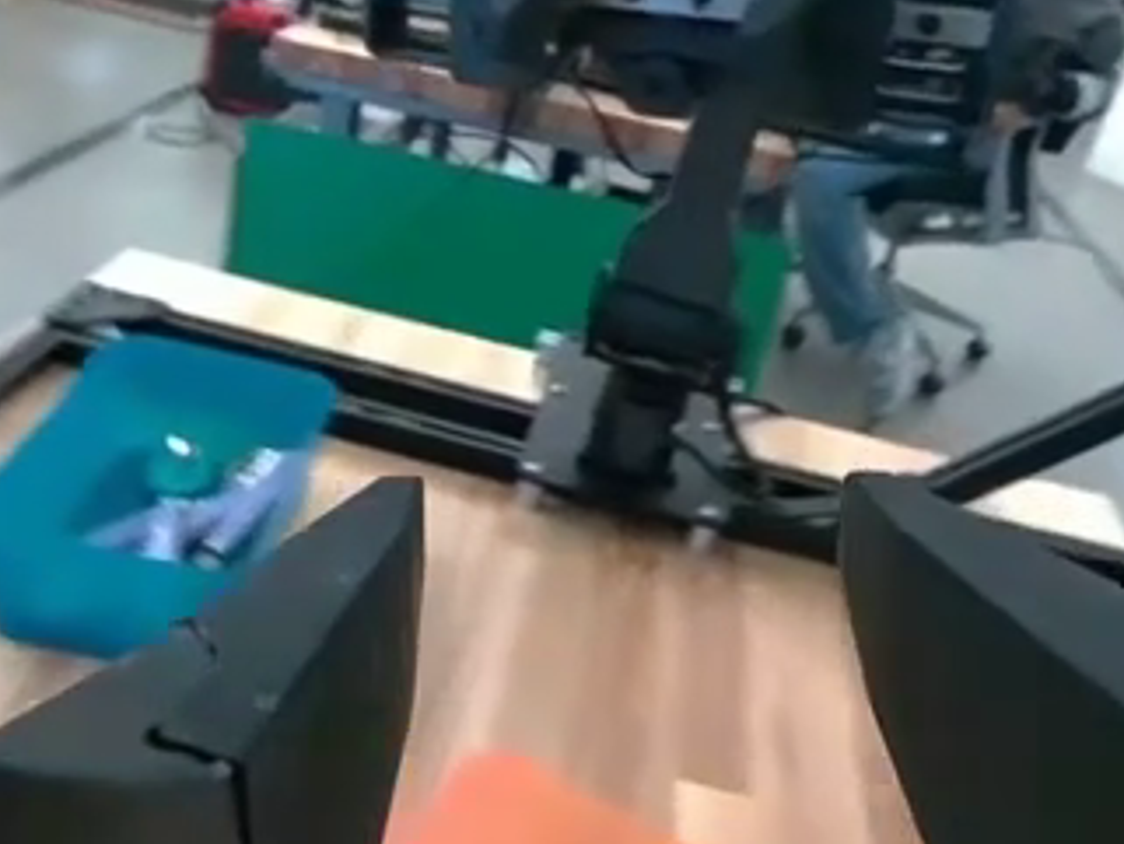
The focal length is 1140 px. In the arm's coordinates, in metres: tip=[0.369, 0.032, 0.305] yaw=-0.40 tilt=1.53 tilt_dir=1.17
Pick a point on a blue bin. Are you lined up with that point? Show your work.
Blue bin: pixel (85, 600)
Spot straight below the gripper: below the image
Error right in the image ~ -0.154 m
Error up in the image ~ 0.307 m
Image right, in the arm's axes = (cos(yaw), sin(yaw)) = (cos(-0.40), sin(-0.40)) = (0.921, -0.389)
Image up, in the arm's axes = (-sin(yaw), cos(yaw)) = (0.389, 0.921)
Move = error right * image right + error up * image up = -0.154 * (0.921, -0.389) + 0.307 * (0.389, 0.921) = (-0.022, 0.343) m
New position = tip + move = (0.369, 0.032) + (-0.022, 0.343) = (0.347, 0.375) m
Length of the move = sqrt((-0.022)**2 + 0.343**2) = 0.344 m
Lined up (within 0.02 m)? 0.344 >= 0.02, so no
